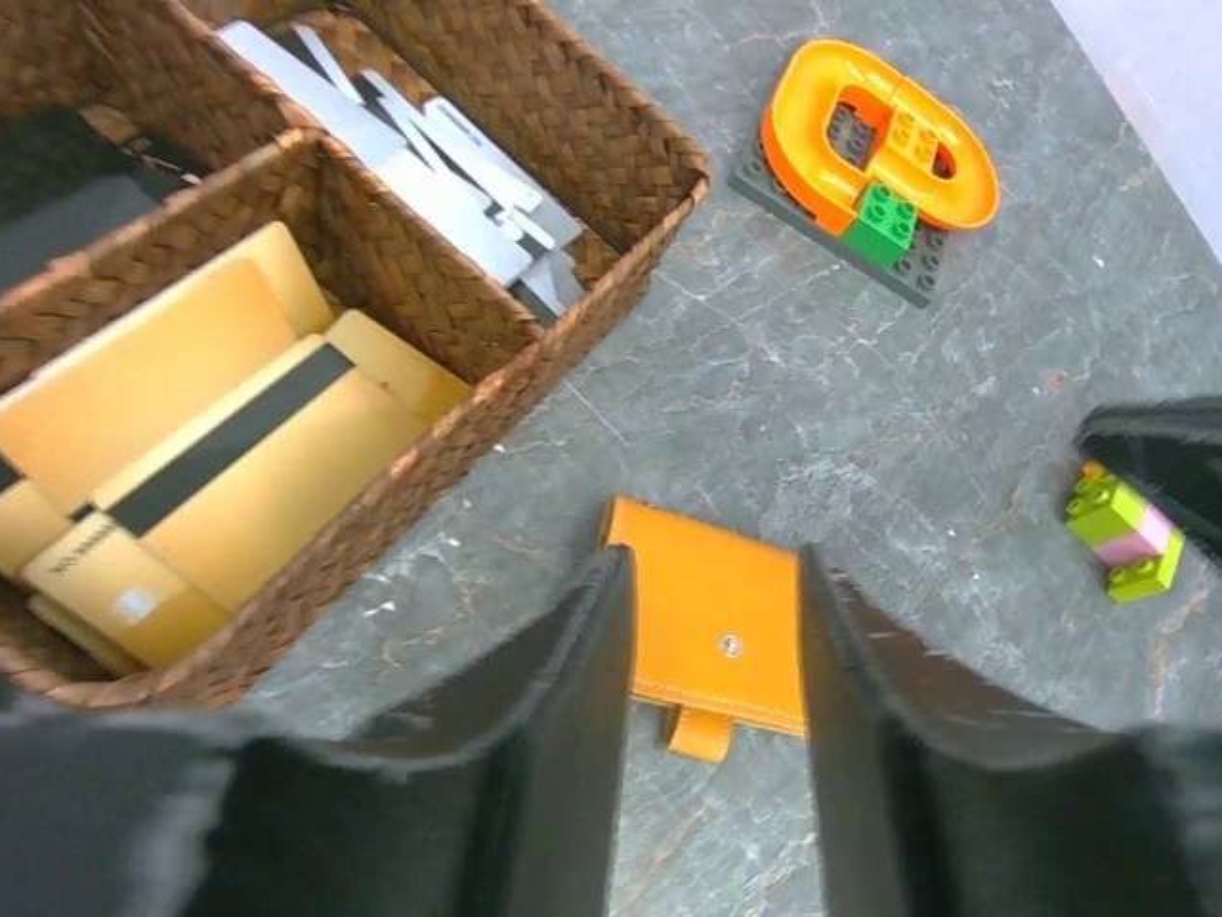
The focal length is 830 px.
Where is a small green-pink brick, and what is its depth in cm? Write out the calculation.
Pixel: (1123, 526)
Endpoints: (1072, 496), (1170, 586)
Apparent size = sqrt((1170 - 1072)^2 + (586 - 496)^2) = 133 px
Actual size: about 6.5 cm
Distance = focal length * actual size / apparent size = 830 * 6.5 / 133 = 40.6 cm
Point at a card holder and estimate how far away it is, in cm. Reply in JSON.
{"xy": [715, 621], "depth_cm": 30.4}
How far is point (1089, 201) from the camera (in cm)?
57.8
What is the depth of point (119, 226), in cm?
26.7
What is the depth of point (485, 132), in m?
0.37
